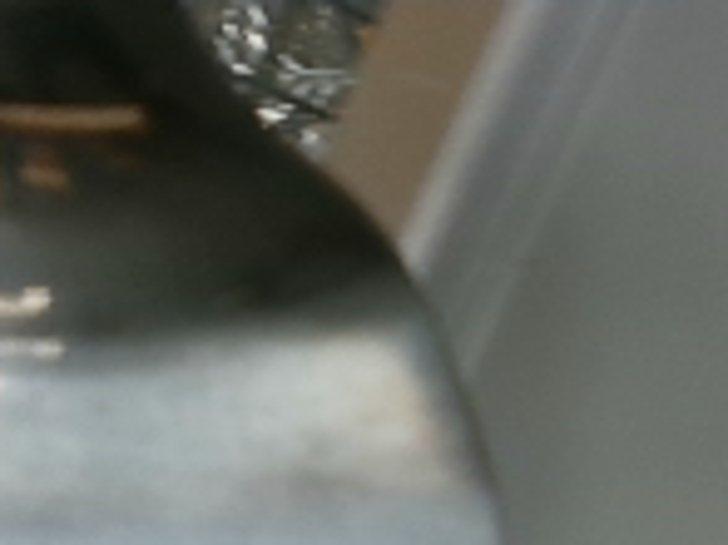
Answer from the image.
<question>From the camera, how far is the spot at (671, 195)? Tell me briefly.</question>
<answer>Roughly 157 millimetres.</answer>
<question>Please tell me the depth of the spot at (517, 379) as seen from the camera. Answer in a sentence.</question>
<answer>I'd estimate 159 millimetres.</answer>
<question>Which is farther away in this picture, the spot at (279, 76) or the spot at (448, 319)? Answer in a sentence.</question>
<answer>The farther one is the spot at (279, 76).</answer>
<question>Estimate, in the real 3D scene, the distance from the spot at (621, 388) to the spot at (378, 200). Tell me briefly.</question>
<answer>~33 millimetres</answer>
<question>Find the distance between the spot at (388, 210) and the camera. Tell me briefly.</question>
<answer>157 millimetres from the camera.</answer>
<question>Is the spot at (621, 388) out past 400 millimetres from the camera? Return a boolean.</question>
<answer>False</answer>
